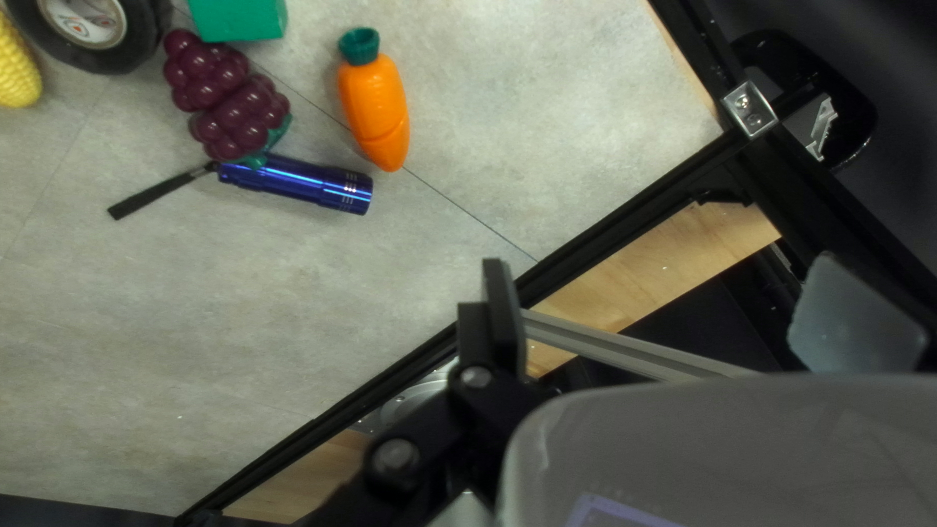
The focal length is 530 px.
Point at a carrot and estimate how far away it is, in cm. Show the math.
Location: (376, 112)
Endpoints: (355, 28), (391, 171)
Size in pixels = sqrt((391 - 355)^2 + (171 - 28)^2) = 147 px
True size: about 7.9 cm
Distance = focal length * true size / size in pixels = 530 * 7.9 / 147 = 28.5 cm
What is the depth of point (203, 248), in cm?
36.3
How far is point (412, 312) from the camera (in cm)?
44.7
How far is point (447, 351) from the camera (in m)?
0.474
